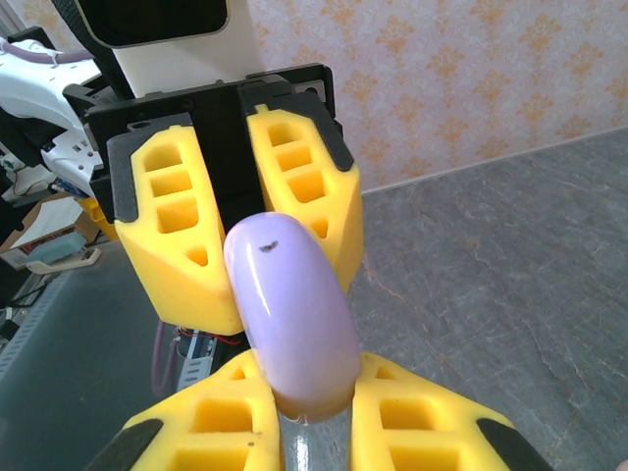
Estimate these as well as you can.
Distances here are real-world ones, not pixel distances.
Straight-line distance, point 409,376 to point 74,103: 29.3 cm.
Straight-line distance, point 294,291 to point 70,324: 71.6 cm.
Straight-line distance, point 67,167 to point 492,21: 60.7 cm.
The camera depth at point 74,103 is 26.7 cm.
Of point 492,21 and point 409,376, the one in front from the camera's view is point 409,376.
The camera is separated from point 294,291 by 7.4 cm.
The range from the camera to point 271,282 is 7.5 cm.
